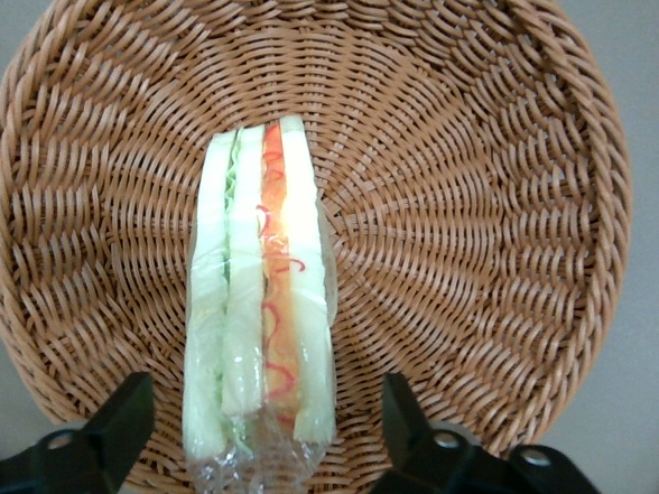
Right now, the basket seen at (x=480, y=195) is 14.9cm from the gripper tips.
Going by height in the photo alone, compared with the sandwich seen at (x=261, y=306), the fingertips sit lower.
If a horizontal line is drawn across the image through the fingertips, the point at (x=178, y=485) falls below it.
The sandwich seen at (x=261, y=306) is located 3.7cm from the end effector's fingertips.
